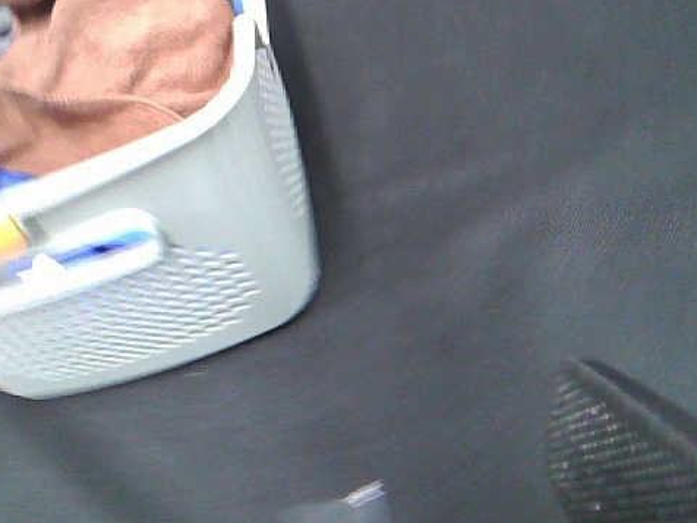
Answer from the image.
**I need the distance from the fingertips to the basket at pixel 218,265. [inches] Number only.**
10.4

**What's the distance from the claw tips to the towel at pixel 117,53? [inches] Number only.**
17.6

